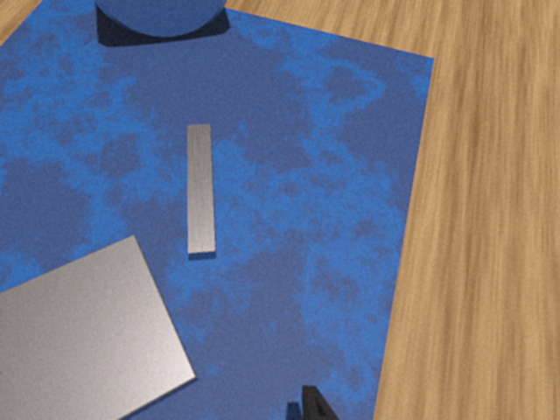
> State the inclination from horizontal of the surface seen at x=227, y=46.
about 0 degrees
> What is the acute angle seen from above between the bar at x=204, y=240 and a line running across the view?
about 84 degrees
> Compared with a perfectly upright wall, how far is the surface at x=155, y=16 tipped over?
about 0 degrees
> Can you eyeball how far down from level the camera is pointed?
about 62 degrees
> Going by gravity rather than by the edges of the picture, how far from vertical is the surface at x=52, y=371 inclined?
about 90 degrees
